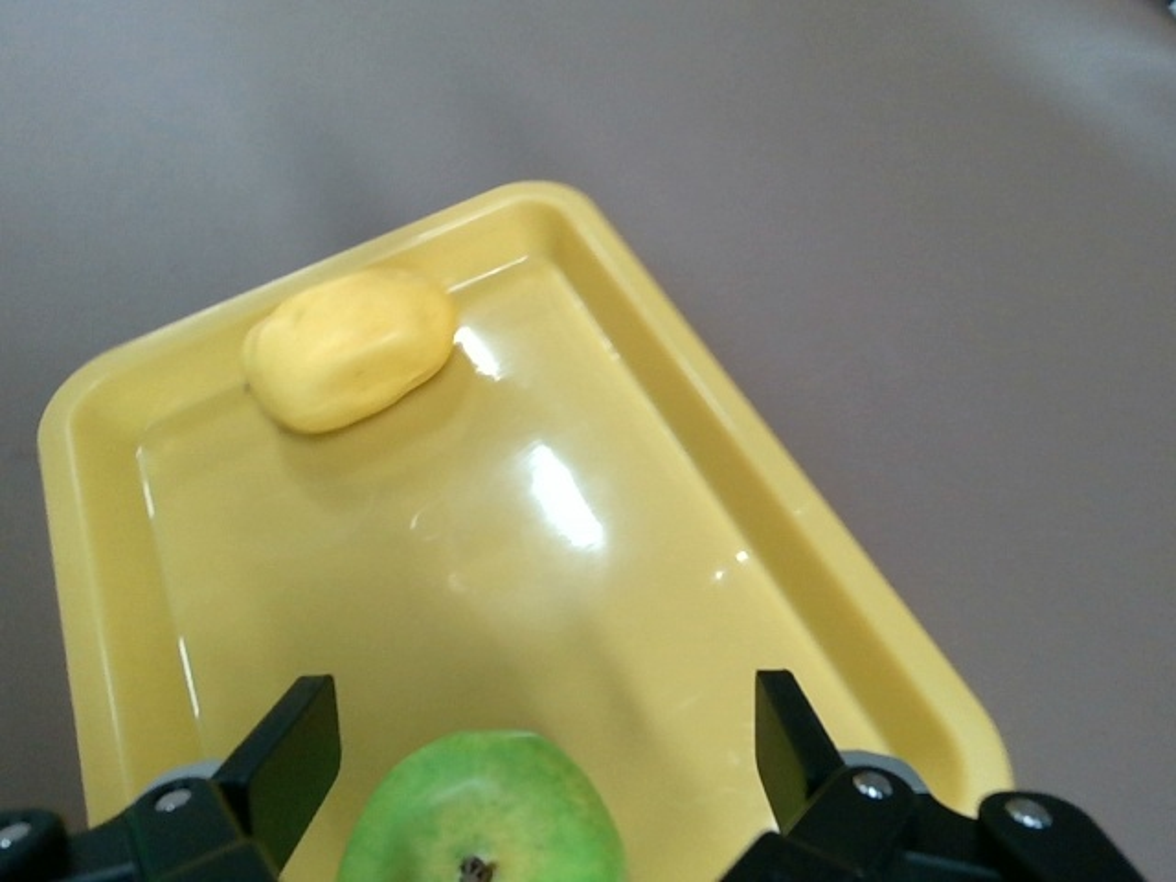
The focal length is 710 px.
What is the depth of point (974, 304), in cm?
33.8
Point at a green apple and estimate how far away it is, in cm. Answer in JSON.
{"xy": [480, 807], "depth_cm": 18.2}
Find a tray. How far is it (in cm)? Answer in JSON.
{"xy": [565, 546], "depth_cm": 28.7}
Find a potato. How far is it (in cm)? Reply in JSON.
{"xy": [364, 335], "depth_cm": 28.8}
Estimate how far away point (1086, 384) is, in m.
0.311
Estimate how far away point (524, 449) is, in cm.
31.1
